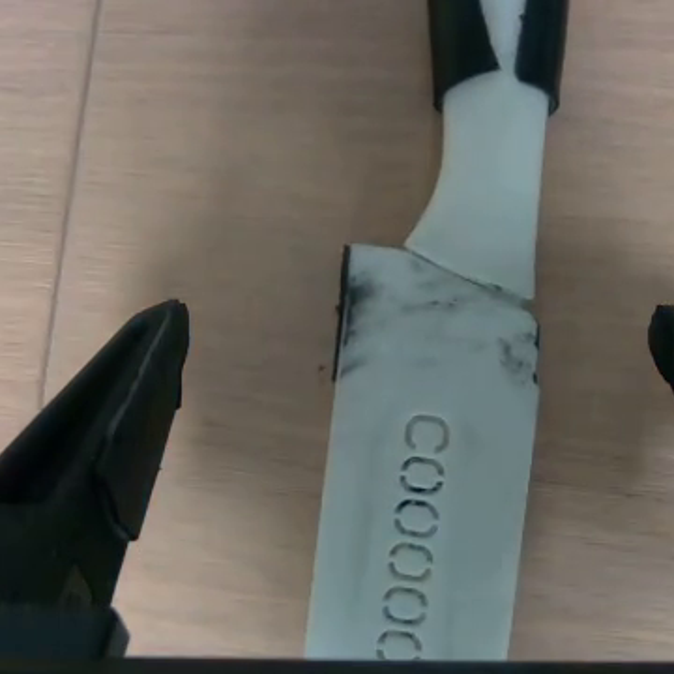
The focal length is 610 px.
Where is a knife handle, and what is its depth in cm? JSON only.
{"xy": [483, 43], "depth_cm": 13.2}
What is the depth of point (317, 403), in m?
0.14
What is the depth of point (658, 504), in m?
0.13
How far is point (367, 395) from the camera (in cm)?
12.0
